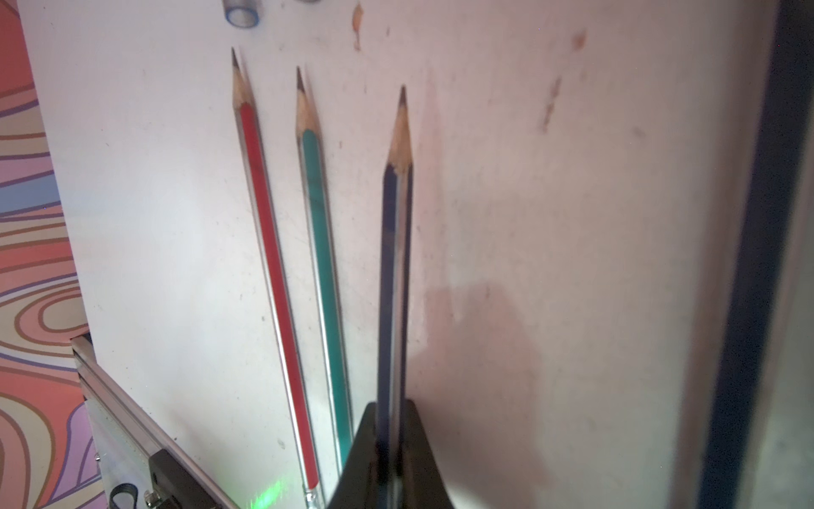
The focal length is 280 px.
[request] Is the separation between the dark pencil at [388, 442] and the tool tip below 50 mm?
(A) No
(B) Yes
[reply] B
